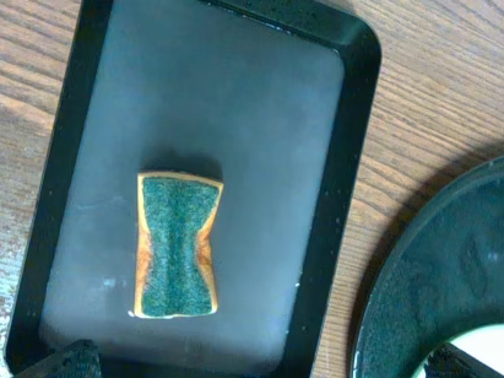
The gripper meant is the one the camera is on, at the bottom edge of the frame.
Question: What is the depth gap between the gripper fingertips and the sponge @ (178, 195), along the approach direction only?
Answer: 15.9 centimeters

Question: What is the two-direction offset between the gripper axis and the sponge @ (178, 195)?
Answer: Left 5.4 centimeters, then down 2.3 centimeters

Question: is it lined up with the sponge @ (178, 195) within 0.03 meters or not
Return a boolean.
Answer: False

